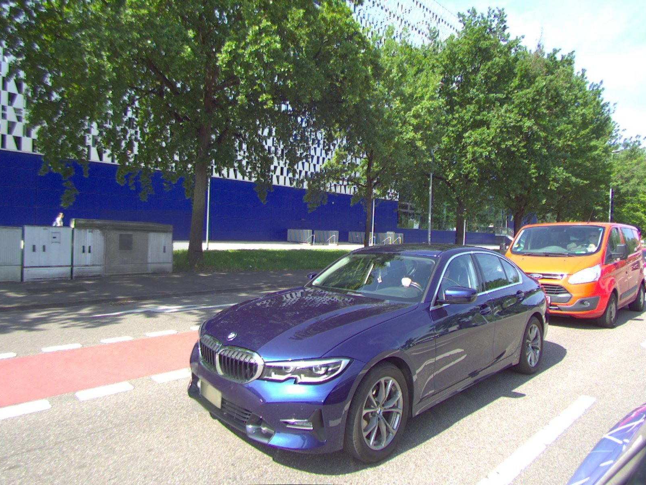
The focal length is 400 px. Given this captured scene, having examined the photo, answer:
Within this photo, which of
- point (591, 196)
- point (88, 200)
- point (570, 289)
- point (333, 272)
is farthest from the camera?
point (591, 196)

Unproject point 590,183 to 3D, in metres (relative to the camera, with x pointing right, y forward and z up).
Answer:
(20.03, 31.70, 4.29)

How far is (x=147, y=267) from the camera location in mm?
12515

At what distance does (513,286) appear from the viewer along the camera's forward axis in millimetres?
4515

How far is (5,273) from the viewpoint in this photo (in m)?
9.93

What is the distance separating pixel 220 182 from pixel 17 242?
20863mm

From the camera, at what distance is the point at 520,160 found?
24045mm

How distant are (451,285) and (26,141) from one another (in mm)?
25834

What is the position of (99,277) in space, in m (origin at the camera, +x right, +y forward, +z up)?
(-6.62, 11.44, -1.01)

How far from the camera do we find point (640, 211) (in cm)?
5584

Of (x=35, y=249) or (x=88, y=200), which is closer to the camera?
(x=35, y=249)

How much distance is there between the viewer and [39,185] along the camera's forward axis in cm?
2221

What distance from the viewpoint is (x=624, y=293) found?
26.3 ft

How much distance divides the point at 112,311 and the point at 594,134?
33.3 m

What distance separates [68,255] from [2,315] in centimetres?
418

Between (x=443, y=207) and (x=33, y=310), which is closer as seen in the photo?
(x=33, y=310)

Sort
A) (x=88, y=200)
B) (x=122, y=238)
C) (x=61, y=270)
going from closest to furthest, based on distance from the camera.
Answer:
(x=61, y=270), (x=122, y=238), (x=88, y=200)

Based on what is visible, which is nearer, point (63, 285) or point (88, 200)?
point (63, 285)

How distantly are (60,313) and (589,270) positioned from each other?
979 centimetres

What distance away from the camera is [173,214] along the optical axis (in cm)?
2799

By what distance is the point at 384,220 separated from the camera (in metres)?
45.0

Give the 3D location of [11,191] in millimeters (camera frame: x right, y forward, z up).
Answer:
(-17494, 21267, 2756)

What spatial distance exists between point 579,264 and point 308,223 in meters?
30.4
